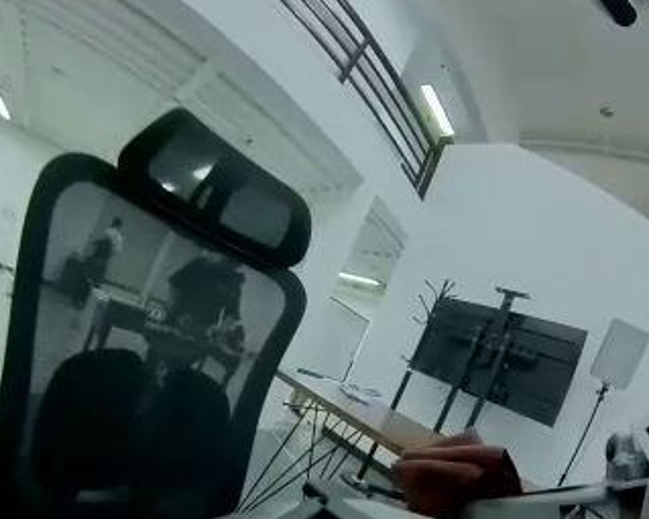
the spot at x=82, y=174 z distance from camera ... 38 cm.
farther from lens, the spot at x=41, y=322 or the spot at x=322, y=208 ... The spot at x=322, y=208.
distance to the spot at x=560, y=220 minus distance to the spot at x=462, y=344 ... 35 cm.
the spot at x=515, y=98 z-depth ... 484 cm.
